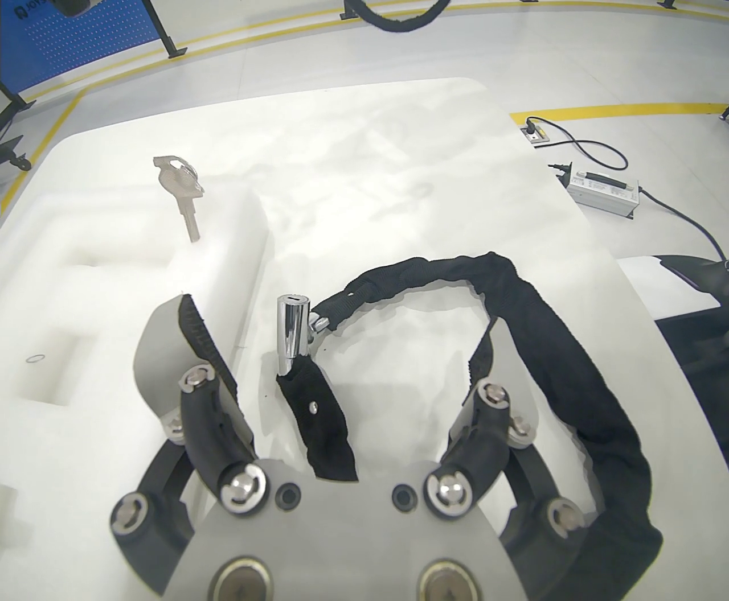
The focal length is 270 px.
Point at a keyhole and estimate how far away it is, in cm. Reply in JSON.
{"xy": [293, 299], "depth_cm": 15.7}
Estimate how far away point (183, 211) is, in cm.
18.6
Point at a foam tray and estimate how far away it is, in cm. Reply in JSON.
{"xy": [68, 239], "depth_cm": 20.5}
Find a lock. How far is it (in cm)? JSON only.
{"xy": [293, 328], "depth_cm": 15.6}
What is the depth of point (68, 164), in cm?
31.8
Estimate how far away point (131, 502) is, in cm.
6.7
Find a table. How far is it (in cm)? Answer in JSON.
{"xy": [397, 170], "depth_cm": 27.0}
